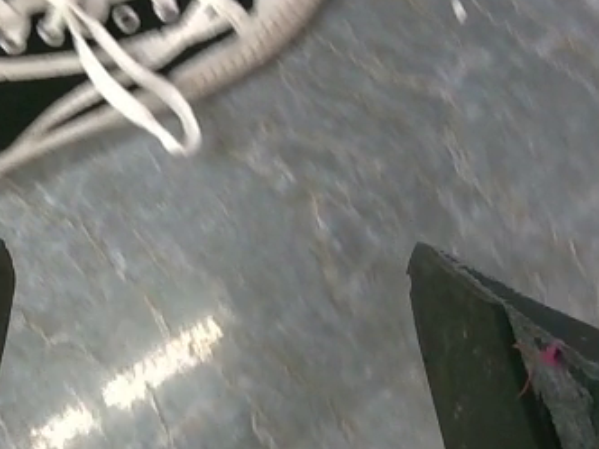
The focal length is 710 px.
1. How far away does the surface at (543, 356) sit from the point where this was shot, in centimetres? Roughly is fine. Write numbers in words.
ten centimetres
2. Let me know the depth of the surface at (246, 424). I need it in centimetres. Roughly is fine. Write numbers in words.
thirty-three centimetres
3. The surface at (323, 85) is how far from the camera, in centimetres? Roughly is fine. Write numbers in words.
thirty-one centimetres
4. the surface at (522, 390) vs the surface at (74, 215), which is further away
the surface at (74, 215)
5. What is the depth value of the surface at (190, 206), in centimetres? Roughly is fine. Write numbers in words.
thirty-one centimetres
